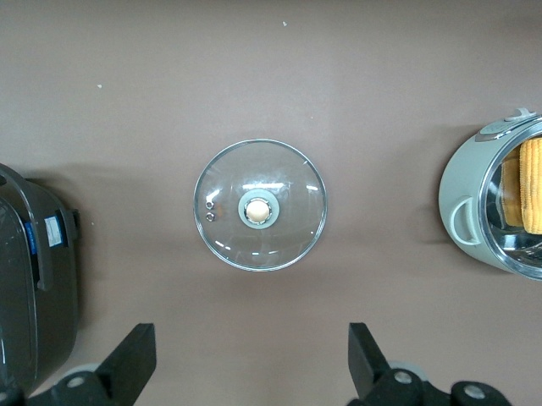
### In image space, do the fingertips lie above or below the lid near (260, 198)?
The fingertips appear below the lid near (260, 198) in the camera image.

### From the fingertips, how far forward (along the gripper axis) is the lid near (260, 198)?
394 mm ahead.

